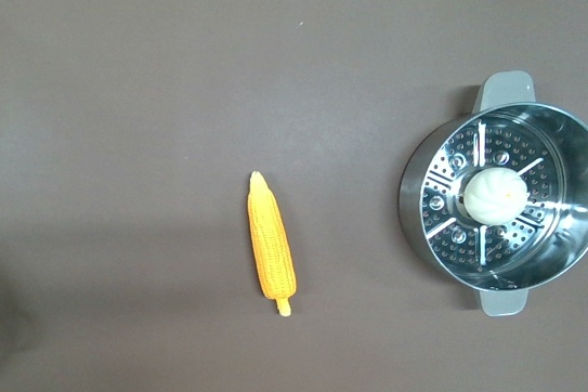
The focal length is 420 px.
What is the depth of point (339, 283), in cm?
62.3
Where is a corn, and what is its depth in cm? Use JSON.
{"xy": [269, 238], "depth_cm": 56.9}
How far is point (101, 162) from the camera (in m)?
0.59
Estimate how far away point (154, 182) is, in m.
0.60
